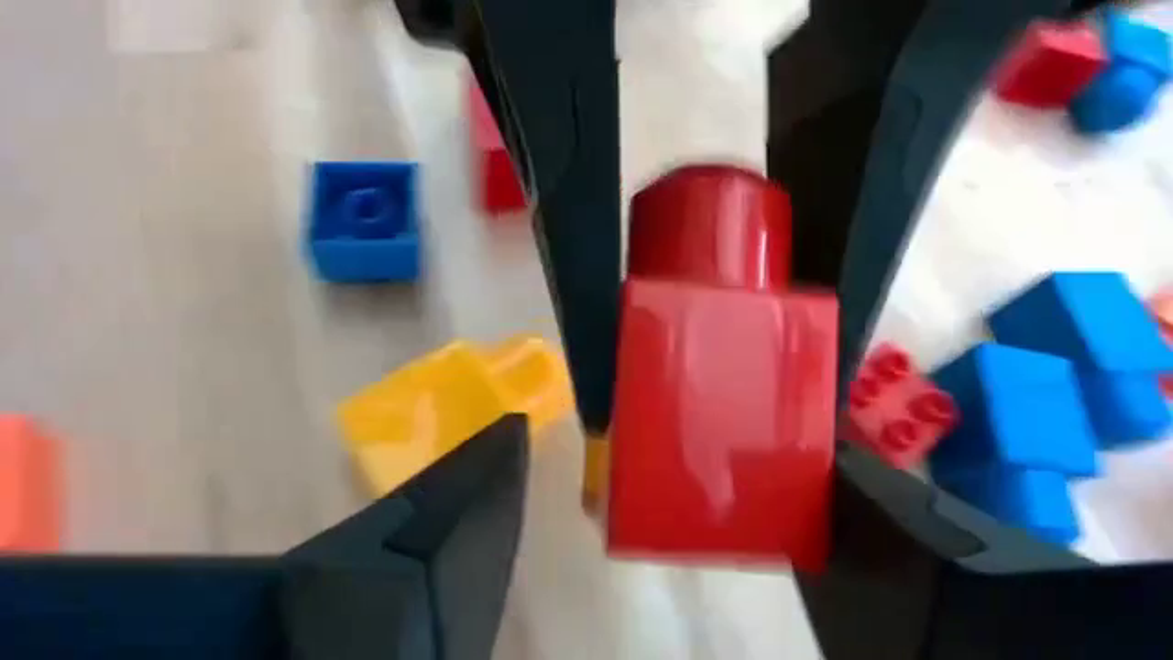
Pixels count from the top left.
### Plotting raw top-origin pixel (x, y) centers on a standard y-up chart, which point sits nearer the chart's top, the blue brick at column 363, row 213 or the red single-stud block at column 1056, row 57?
the blue brick

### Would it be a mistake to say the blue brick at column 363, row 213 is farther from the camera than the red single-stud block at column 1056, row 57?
yes

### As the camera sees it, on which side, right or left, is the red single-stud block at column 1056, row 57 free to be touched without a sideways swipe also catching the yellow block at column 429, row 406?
right

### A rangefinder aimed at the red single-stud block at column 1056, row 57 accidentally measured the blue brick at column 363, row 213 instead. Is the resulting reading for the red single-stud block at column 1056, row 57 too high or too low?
too low

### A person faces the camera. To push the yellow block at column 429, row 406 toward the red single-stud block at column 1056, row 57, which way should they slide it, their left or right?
left

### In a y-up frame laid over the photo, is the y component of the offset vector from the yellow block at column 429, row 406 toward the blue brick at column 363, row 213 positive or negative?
positive

